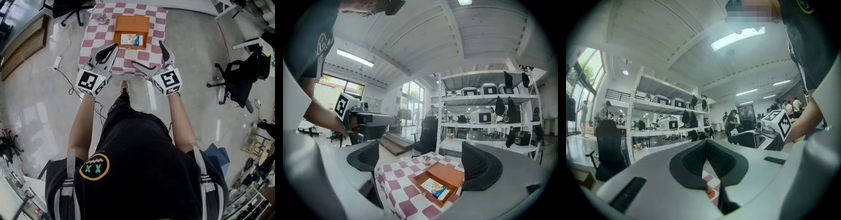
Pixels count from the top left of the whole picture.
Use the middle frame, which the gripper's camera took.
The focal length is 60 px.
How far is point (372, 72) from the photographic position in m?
2.148

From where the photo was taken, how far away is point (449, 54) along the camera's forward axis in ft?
4.580

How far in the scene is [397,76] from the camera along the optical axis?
101.49 inches

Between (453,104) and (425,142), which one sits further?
(425,142)

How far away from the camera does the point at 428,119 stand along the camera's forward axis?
5.850 ft

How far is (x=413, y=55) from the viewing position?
1.560m

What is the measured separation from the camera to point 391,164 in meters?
0.445

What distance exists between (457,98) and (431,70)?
1.530 metres

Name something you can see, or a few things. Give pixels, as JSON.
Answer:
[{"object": "box", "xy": [448, 173]}, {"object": "package", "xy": [434, 187]}]

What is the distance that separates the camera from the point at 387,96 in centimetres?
345.5

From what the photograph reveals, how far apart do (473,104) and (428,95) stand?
515.0 cm

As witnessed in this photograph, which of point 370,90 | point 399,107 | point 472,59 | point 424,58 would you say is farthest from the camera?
point 399,107

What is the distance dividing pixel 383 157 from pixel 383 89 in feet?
10.522

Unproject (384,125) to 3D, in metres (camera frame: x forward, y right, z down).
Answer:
(0.154, -0.091, 0.039)

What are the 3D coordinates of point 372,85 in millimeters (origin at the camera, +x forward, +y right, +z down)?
(2731, -2375, -1246)

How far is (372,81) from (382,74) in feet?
2.420

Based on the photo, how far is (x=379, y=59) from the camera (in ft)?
5.155
